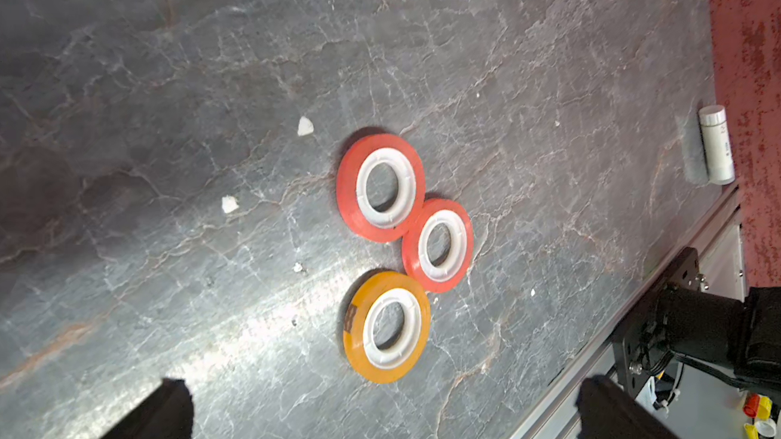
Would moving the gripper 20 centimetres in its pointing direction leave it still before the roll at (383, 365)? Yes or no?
no

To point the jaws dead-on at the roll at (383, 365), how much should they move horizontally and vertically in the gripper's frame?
0.1 centimetres left / 9.7 centimetres down

